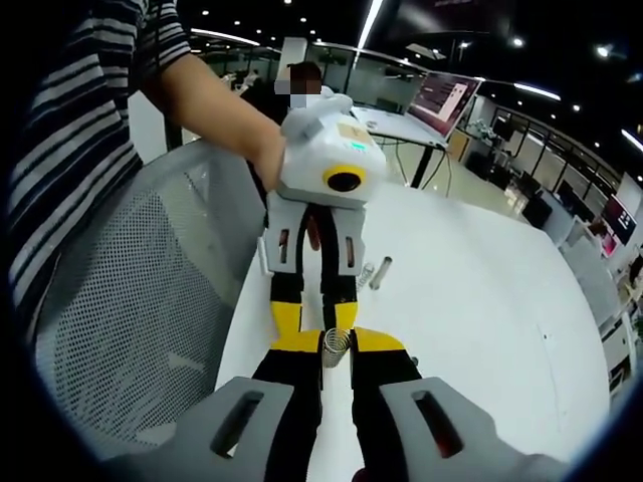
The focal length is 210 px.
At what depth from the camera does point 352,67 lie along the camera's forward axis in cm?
385.1

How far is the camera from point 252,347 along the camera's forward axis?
0.666ft

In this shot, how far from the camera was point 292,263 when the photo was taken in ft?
0.507

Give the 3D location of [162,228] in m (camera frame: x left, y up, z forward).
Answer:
(0.179, 0.011, 0.178)

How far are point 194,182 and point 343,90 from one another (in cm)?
536.9

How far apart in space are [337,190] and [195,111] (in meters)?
0.204

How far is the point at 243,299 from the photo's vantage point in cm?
24.6

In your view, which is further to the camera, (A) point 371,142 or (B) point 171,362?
(B) point 171,362

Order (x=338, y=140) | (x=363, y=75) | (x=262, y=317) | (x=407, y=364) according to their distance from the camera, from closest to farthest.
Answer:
1. (x=407, y=364)
2. (x=338, y=140)
3. (x=262, y=317)
4. (x=363, y=75)

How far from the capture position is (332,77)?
4101 millimetres

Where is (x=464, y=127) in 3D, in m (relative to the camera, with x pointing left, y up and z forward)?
(-3.302, 2.714, 3.912)

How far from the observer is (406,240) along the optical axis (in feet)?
1.287

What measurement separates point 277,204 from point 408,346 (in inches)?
8.93

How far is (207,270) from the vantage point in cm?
23.8

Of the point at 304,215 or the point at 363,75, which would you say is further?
the point at 363,75

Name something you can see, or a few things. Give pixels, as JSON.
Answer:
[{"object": "grey mesh chair", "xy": [131, 302]}]

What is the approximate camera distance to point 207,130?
195 mm

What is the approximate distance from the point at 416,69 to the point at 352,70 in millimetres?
1577
